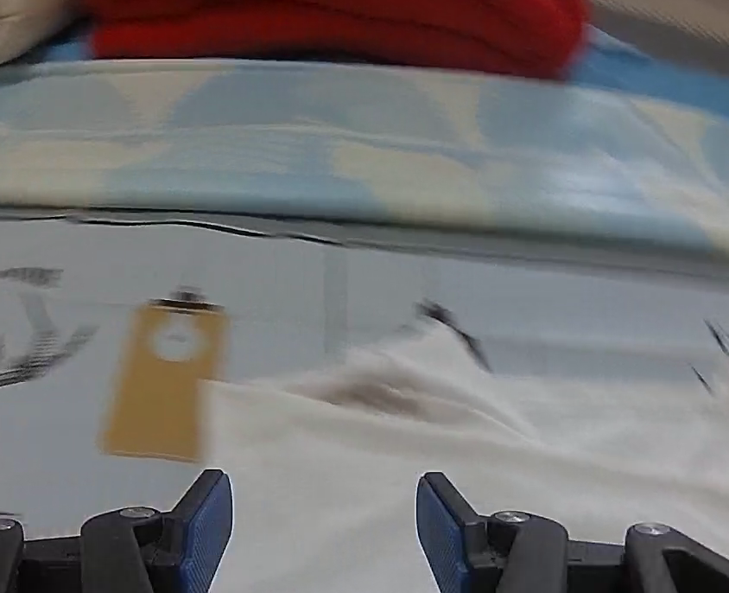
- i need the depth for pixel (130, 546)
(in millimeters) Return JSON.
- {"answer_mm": 86}
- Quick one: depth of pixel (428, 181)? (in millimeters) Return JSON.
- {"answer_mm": 533}
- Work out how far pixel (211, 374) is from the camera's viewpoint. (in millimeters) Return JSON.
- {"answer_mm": 375}
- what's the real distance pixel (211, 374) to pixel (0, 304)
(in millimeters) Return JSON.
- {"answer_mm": 160}
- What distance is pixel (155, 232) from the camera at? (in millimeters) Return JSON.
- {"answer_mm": 458}
